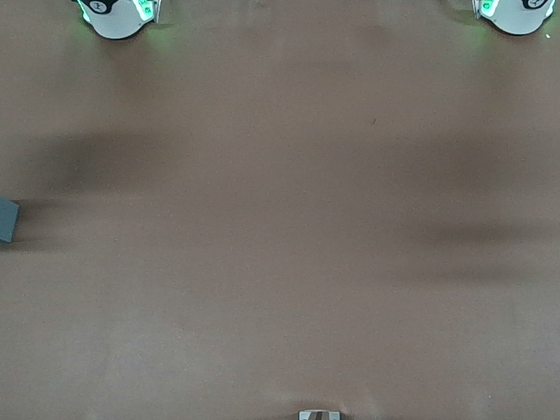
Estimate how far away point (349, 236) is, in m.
1.097
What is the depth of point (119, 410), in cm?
97.6
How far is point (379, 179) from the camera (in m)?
1.141
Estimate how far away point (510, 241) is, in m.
1.079
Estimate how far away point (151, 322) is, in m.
1.039
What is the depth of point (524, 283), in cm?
104.5
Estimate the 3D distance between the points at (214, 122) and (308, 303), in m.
0.495
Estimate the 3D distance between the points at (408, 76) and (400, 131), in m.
0.161
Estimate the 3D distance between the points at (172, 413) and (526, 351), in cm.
72.5
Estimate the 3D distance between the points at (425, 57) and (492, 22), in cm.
20.3
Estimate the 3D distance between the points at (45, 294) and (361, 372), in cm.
69.8
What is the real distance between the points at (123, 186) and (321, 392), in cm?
64.0
